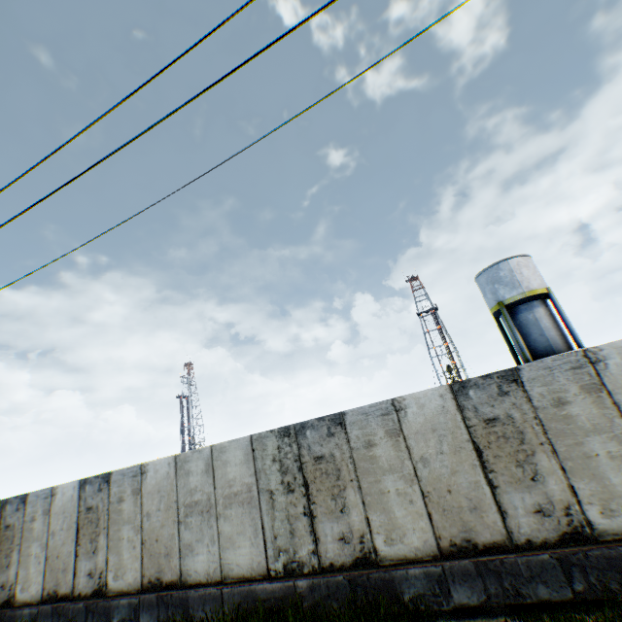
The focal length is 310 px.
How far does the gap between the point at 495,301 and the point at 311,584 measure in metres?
22.9

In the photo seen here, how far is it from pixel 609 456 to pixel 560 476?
854 mm

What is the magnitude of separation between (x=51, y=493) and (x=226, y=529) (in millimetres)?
6673

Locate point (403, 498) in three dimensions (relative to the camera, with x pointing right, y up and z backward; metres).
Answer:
(1.87, -3.76, -6.25)

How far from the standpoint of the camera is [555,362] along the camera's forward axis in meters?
5.98

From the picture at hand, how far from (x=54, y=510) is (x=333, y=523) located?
899 centimetres

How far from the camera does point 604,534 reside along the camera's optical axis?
507cm

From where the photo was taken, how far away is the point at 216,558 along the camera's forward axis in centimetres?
729

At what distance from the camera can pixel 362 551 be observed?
20.5 feet

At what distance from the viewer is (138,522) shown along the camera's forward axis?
27.3 feet

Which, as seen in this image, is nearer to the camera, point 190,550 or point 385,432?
point 385,432

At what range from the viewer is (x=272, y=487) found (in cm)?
729

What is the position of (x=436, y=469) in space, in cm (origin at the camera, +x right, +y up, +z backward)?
(250, -316, -618)

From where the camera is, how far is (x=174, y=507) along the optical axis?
317 inches

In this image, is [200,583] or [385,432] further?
[200,583]

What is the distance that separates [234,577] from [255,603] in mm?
670

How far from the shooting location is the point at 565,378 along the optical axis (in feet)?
19.2

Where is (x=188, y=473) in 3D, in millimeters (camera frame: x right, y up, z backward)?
(-3246, -4298, -8211)

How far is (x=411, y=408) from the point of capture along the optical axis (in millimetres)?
6676

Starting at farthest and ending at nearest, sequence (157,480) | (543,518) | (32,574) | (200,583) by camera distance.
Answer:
(32,574) > (157,480) > (200,583) > (543,518)

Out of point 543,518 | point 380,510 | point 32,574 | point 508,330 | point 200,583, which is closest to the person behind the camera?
point 543,518

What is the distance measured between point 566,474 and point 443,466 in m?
1.98
